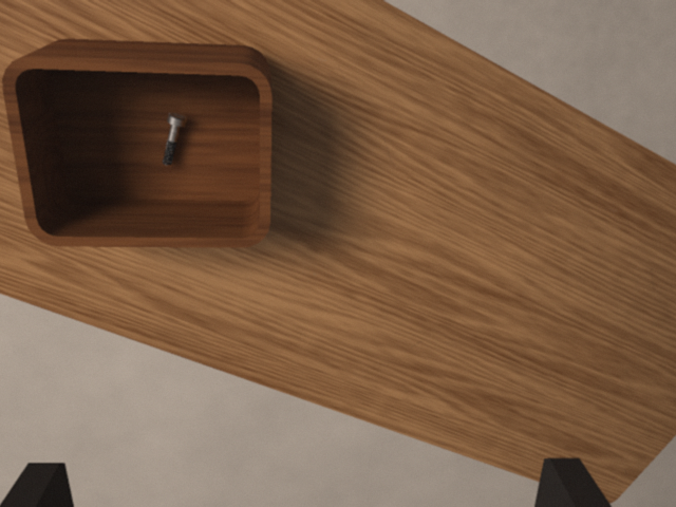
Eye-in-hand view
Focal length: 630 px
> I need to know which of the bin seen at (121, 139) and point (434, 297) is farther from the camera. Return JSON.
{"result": "point (434, 297)"}
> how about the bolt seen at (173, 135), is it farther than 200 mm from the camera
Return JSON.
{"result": true}
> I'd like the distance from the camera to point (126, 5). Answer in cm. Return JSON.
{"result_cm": 29.7}
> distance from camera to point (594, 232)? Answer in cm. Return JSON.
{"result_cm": 37.9}
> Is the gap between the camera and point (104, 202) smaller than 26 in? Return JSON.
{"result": true}
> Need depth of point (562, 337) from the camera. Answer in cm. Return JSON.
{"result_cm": 41.1}
